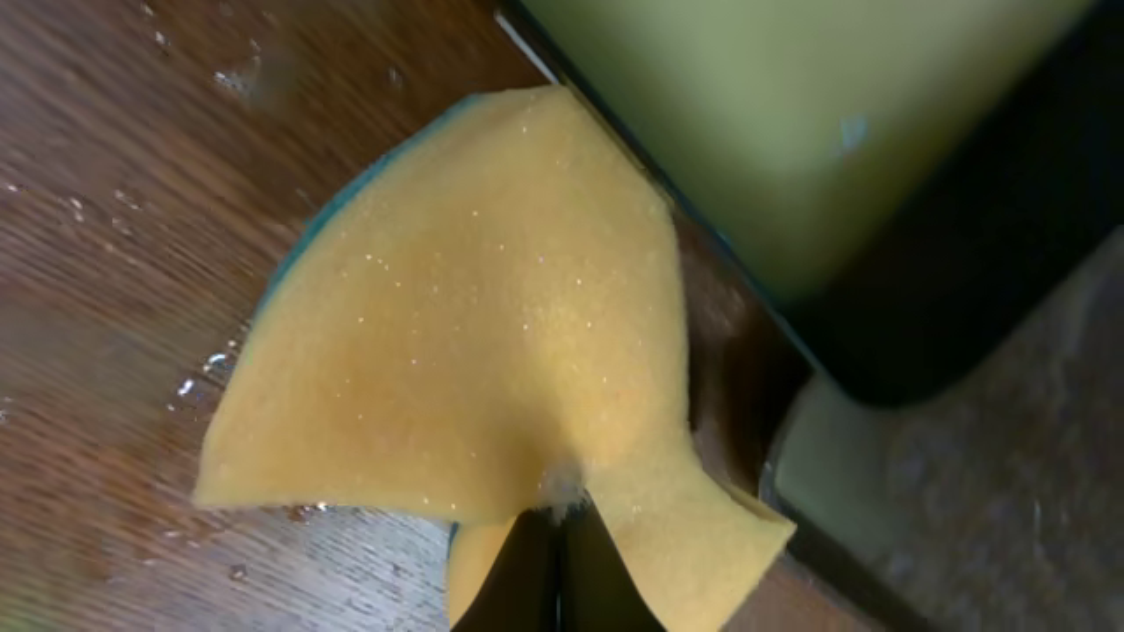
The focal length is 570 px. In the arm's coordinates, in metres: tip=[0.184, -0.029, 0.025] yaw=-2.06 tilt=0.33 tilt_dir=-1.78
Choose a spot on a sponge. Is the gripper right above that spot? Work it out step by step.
Sponge: at (462, 367)
Spot straight below the gripper: (517, 433)
Gap right in the image ≈ -0.010 m
Gap up in the image ≈ 0.015 m
Image right, in the arm's axes = (cos(yaw), sin(yaw)) = (cos(-2.06), sin(-2.06)) = (-0.470, -0.883)
Image up, in the arm's axes = (-sin(yaw), cos(yaw)) = (0.883, -0.470)
Move = gap right * image right + gap up * image up = -0.010 * (-0.470, -0.883) + 0.015 * (0.883, -0.470) = (0.018, 0.002) m
Target = tip + move = (0.184, -0.029) + (0.018, 0.002) = (0.202, -0.027) m
Length of the move = sqrt(0.018^2 + 0.002^2) = 0.018 m
Lined up (within 0.02 m)? 0.018 < 0.02, so yes
